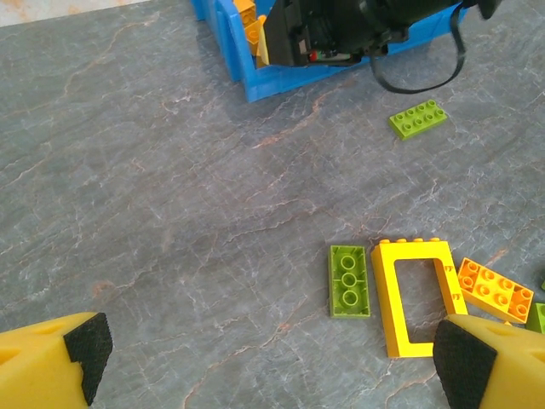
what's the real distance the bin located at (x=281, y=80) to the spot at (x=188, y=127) 12.4 cm.
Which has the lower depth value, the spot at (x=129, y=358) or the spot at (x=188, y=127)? The spot at (x=129, y=358).
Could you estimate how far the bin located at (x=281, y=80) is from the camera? 38.6 cm.
